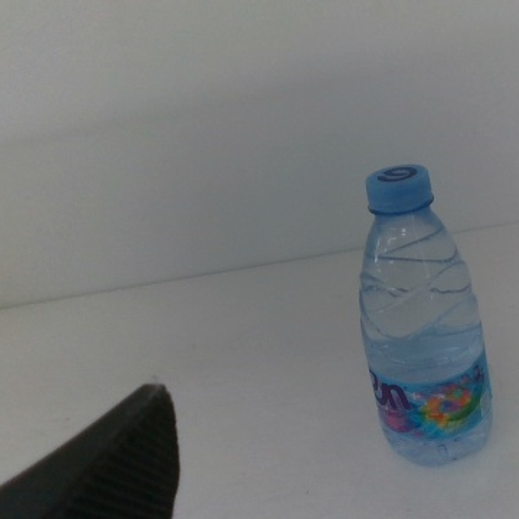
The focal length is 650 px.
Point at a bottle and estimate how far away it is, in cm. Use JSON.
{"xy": [418, 303], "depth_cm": 32.9}
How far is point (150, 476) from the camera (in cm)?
10.3
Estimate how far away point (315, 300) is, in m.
0.579
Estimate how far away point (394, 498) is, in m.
0.354
